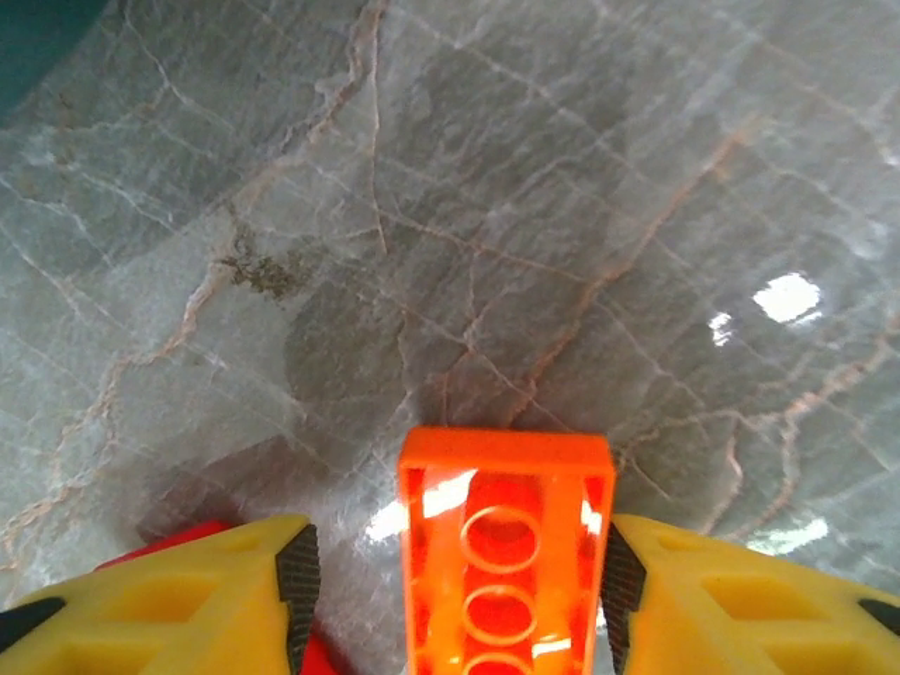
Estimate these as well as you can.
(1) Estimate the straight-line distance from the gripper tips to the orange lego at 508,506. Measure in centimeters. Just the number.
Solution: 1.6
